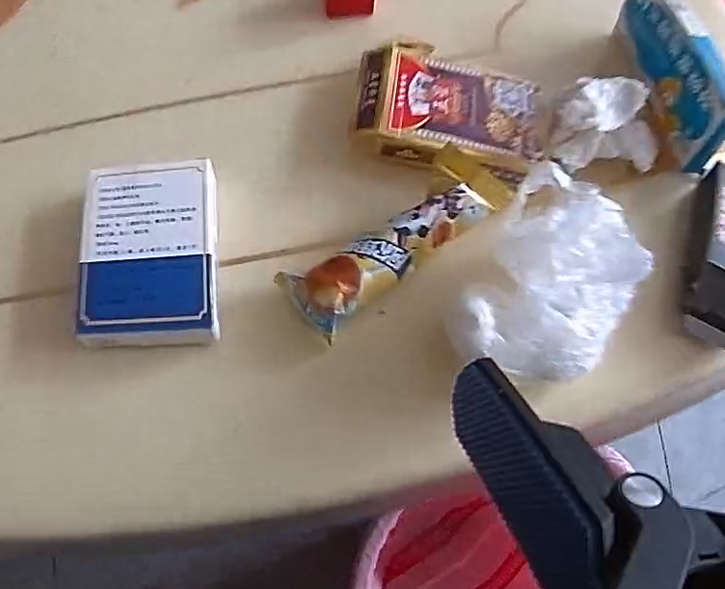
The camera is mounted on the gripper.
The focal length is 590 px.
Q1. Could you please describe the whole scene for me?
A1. A pale tabletop holds several small printed boxes, a snack-style wrapper and some crumpled white material. A dark gripper finger reaches in from the lower right. Below the table edge there is a pink, round-rimmed container standing on a tiled floor.

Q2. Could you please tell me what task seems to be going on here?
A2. It looks like the table may be being cleared of litter, perhaps into the pink container below.

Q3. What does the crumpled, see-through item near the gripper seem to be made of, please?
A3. It seems to be made of thin, clear plastic.

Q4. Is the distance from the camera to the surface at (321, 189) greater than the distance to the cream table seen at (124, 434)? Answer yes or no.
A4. yes

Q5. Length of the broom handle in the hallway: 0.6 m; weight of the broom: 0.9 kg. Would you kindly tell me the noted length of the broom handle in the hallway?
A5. The noted length of the broom handle is 0.6 m.

